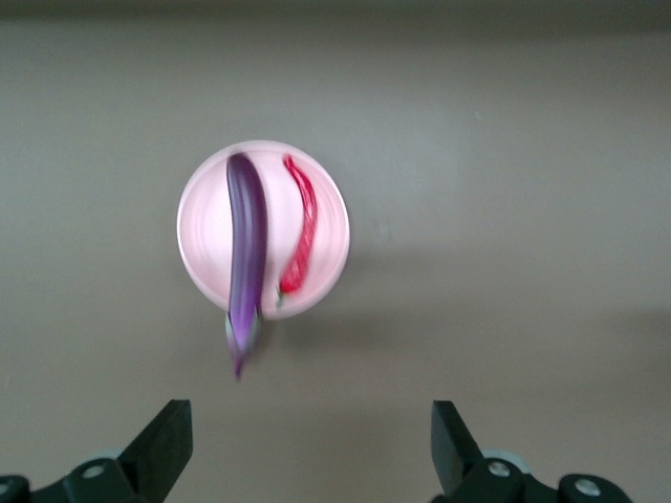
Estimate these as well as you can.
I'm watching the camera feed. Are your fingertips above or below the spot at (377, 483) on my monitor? above
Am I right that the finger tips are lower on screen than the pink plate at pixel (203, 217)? yes
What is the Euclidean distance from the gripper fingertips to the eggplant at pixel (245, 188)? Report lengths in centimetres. 32.2
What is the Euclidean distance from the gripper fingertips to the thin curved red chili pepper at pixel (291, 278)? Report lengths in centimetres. 32.4
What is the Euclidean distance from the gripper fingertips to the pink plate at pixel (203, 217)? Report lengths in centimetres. 36.5
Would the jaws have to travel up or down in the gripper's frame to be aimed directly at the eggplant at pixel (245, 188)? up
